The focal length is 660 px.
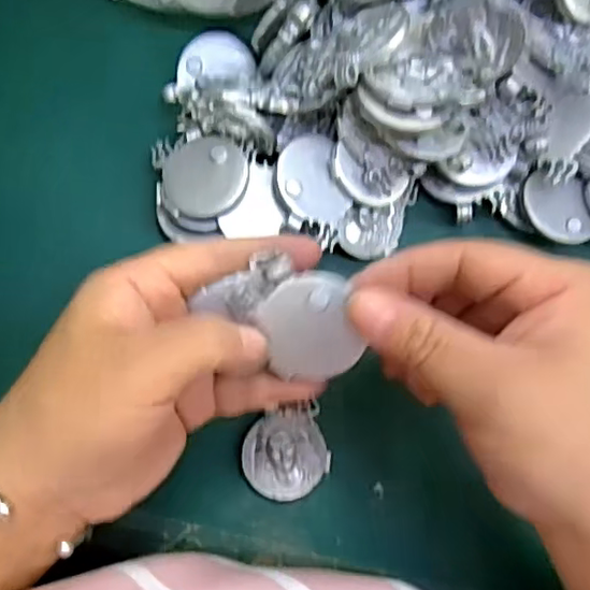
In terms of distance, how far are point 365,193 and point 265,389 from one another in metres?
0.11

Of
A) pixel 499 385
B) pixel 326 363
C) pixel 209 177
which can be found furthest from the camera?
pixel 209 177

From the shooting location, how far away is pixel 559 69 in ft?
1.01

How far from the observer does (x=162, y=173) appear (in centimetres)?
30.1

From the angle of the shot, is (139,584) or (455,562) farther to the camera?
(455,562)

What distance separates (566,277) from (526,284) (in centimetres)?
1.2

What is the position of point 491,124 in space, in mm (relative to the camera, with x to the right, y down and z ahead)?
(87, -76, 316)

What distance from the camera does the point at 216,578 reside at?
0.788 ft

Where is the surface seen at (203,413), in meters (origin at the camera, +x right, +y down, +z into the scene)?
(-0.036, 0.047, 0.254)

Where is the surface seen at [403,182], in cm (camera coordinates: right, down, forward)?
(4.8, -5.1, 31.4)

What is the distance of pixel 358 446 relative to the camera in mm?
315

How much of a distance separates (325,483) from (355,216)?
12.6cm

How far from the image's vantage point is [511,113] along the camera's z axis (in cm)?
31.5

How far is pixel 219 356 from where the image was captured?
0.21m

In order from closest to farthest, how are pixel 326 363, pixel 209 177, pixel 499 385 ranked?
pixel 499 385, pixel 326 363, pixel 209 177

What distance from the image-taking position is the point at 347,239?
1.034 ft

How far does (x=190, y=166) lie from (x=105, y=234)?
6.0 centimetres

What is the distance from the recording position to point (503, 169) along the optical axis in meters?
0.32

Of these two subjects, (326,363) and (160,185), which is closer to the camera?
(326,363)

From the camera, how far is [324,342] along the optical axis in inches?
9.48

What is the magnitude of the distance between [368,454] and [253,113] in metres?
0.17

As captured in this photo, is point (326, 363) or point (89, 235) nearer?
point (326, 363)

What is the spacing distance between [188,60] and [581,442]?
0.23 meters
